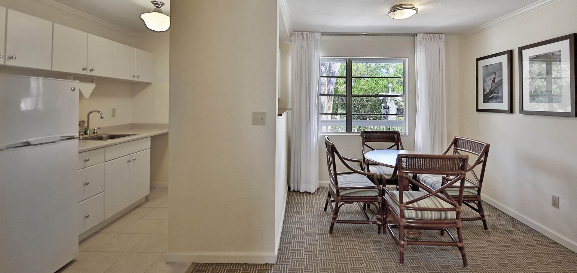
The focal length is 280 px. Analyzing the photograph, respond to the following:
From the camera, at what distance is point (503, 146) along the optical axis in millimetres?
3346

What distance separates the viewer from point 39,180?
1812 mm

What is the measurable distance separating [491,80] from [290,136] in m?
2.69

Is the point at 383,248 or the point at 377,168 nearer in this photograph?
the point at 383,248

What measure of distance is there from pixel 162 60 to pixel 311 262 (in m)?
3.46

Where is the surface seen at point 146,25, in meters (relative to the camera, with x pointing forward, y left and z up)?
(2.68, 1.36, 1.06)

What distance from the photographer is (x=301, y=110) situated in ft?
13.2

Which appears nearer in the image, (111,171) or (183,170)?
(183,170)

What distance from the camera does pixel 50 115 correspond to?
190cm

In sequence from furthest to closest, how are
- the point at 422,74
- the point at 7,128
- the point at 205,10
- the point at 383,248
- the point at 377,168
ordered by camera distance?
the point at 422,74 → the point at 377,168 → the point at 383,248 → the point at 205,10 → the point at 7,128

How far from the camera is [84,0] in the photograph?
2.83m

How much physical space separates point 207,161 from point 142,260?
97cm

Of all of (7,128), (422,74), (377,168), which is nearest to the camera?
(7,128)

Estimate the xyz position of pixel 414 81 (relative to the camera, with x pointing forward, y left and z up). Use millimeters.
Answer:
(4215, -1904, 839)

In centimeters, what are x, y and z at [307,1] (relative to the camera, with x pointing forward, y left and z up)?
(291, -20, 141)

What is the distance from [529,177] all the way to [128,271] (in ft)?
12.9

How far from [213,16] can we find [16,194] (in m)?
1.70

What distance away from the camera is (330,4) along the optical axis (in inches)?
117

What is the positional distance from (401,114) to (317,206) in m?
2.03

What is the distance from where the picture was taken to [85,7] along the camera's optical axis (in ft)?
9.88

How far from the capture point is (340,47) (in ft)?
13.8

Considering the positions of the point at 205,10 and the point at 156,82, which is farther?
the point at 156,82

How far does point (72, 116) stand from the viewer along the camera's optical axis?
6.82ft
